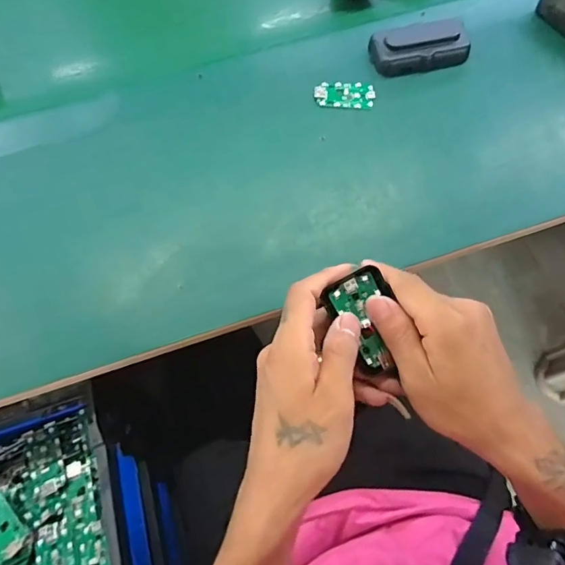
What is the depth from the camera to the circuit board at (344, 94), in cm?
50.0
